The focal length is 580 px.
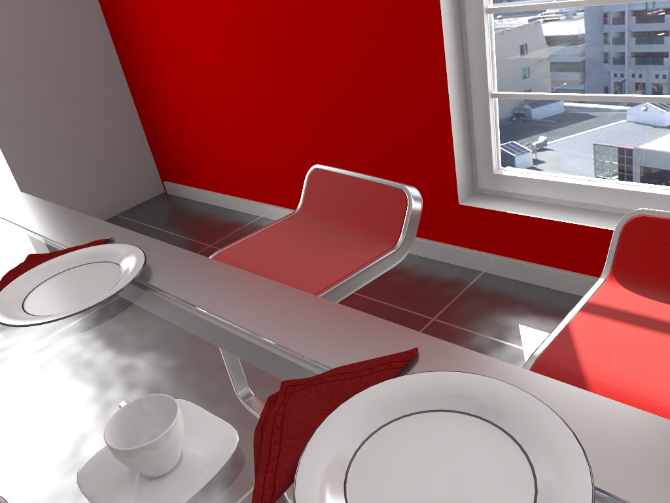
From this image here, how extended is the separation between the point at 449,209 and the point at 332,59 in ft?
2.73

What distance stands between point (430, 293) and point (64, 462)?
2.02 metres

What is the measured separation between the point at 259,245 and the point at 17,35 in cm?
279

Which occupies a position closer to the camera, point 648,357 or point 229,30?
point 648,357

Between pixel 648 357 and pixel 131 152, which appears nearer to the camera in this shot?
pixel 648 357

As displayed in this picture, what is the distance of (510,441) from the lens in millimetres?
455

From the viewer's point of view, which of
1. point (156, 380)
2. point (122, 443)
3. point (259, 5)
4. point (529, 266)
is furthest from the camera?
point (259, 5)

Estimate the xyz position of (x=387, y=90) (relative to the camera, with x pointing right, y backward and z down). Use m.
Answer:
(0.22, -2.43, -0.68)

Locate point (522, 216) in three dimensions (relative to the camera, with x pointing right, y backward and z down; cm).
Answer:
(74, -228, -14)

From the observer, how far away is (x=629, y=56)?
1867mm

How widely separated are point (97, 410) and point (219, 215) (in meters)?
3.12

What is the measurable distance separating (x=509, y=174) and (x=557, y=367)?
159cm

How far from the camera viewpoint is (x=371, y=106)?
253 cm

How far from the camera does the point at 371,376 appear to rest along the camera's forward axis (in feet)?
1.79

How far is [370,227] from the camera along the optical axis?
1.39m

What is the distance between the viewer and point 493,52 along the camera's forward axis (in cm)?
217

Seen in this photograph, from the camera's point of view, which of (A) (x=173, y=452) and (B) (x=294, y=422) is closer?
(A) (x=173, y=452)

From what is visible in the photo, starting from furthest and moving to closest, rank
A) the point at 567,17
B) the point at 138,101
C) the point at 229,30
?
the point at 138,101, the point at 229,30, the point at 567,17

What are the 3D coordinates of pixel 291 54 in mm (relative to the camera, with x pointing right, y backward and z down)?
(-203, -2709, -921)

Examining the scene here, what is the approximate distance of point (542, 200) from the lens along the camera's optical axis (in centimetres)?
233

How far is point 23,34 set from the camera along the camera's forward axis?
11.0ft

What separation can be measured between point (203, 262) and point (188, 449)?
1.21 feet

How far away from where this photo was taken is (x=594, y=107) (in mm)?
2018
